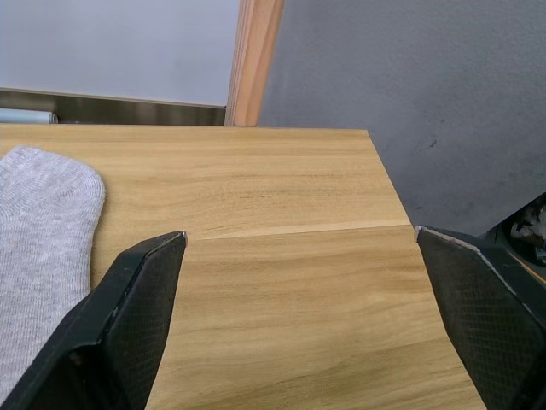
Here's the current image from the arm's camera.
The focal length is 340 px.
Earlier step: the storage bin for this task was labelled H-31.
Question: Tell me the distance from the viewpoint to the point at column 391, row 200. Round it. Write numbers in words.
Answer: Twenty-six centimetres

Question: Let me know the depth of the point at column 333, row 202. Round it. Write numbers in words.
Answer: Twenty-five centimetres

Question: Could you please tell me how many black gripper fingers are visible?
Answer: Two gripper fingers.

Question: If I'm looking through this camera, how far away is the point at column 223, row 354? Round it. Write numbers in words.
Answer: Seventeen centimetres

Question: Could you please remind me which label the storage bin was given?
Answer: The storage bin was labelled H-31.

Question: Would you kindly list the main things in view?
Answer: I can see a tabletop, a grey sock-like piece of fabric, the gripper's jaws, a wooden post and a grey wall.

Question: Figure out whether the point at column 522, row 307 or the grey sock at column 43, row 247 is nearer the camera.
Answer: The point at column 522, row 307

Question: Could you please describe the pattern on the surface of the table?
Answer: The table's surface has a light brown wood-grain pattern with streaky lines.

